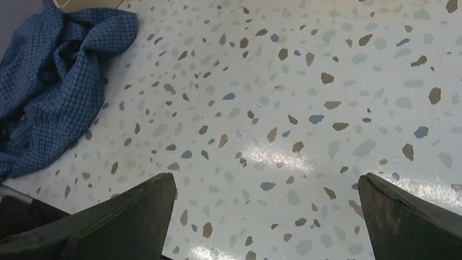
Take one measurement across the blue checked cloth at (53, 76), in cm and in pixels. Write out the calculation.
Real span ≈ 35.0 cm
Edges: (4, 179), (86, 10)
Span in pixels = √((86 - 4)² + (179 - 10)²) = 188 px
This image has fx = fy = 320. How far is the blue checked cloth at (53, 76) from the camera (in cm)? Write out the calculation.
Depth = focal length × real span / span in pixels = 320 × 35.0 / 188 = 59.6 cm
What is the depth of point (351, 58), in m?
0.410
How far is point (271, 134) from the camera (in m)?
0.419
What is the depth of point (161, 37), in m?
0.559
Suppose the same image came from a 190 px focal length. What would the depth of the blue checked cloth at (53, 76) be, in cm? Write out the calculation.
Depth = focal length × real span / span in pixels = 190 × 35.0 / 188 = 35.4 cm
